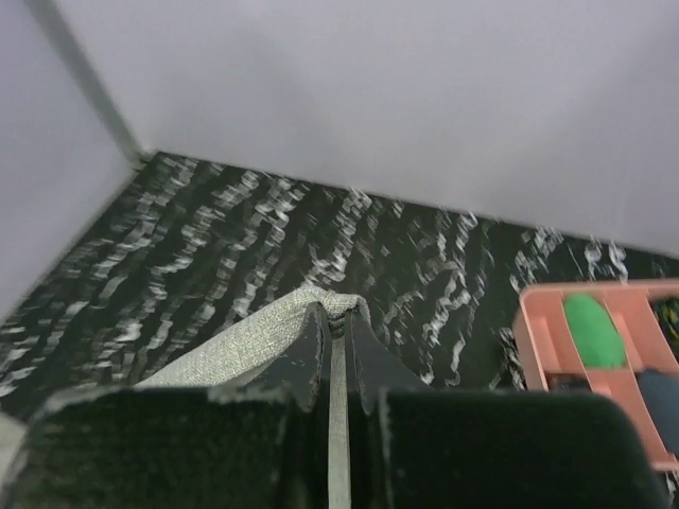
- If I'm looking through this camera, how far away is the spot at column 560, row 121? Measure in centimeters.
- Its depth is about 58.3 centimetres.
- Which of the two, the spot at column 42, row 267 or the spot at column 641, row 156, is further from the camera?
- The spot at column 42, row 267 is further.
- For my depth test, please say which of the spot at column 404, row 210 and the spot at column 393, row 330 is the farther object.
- The spot at column 404, row 210 is further.
